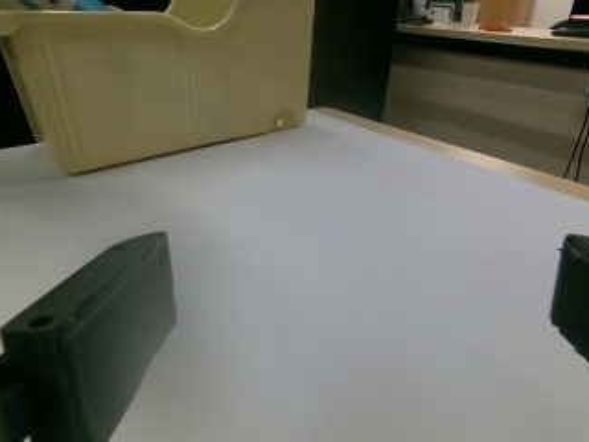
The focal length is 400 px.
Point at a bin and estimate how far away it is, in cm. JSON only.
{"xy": [157, 83], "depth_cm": 42.8}
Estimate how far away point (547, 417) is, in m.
0.192
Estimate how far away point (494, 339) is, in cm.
23.5
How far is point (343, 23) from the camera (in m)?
1.281
